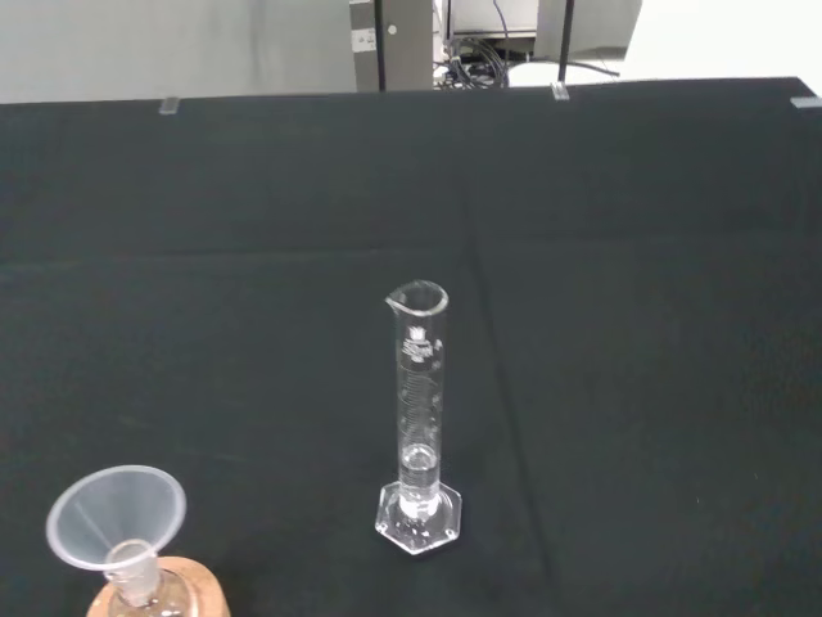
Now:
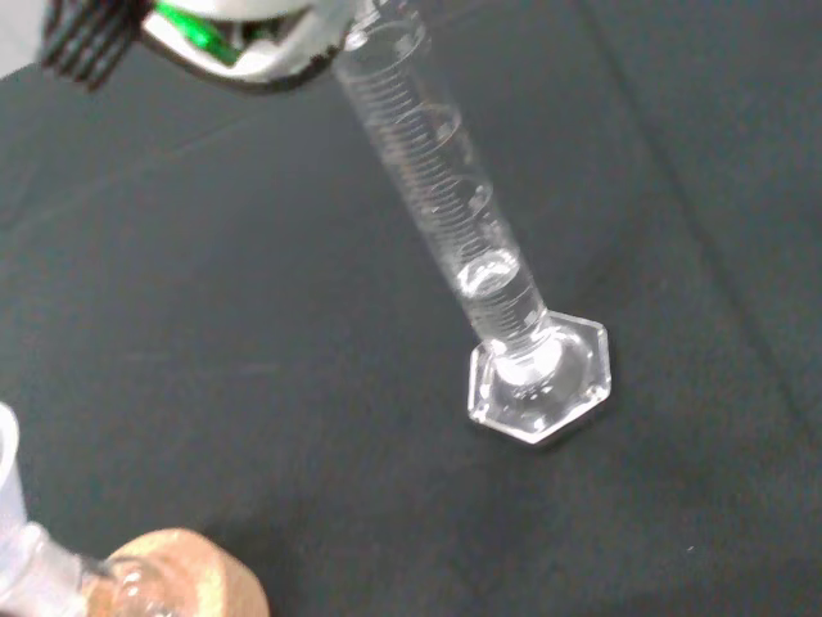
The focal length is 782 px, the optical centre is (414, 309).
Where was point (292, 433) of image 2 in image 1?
[252, 507]
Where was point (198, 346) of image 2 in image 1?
[182, 422]
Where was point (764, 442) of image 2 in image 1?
[530, 585]
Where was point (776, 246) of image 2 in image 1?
[560, 477]
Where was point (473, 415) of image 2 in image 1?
[377, 528]
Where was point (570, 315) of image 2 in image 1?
[448, 486]
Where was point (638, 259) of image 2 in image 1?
[488, 459]
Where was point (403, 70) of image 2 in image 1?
[435, 368]
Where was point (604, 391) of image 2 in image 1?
[455, 534]
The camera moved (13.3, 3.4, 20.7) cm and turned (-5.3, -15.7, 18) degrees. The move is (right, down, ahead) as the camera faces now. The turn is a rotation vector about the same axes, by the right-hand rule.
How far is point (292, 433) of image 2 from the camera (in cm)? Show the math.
In image 1: (252, 507)
Lens distortion: small
Corrected for the turn = (252, 507) rotated by (5.3, 15.7, -18) degrees = (522, 437)
Disparity in x = 522 − 292 = 230 px
Pixels from centre = 522 − 414 = 108 px
Depth = (focal length × move right − pixels from centre × move ahead) ÷ disparity = (782 × 13.3 − 108 × 20.7) ÷ 230 = (10400.6 − 2235.6) ÷ 230 = 8165 ÷ 230 = 35.5 cm
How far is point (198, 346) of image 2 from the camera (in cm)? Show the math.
In image 1: (182, 422)
Lens distortion: small
Corrected for the turn = (182, 422) rotated by (5.3, 15.7, -18) degrees = (433, 377)
Disparity in x = 433 − 198 = 235 px
Pixels from centre = 433 − 414 = 19 px
Depth = (focal length × move right − pixels from centre × move ahead) ÷ disparity = (782 × 13.3 − 19 × 20.7) ÷ 235 = (10400.6 − 393.3) ÷ 235 = 10007.3 ÷ 235 = 42.6 cm
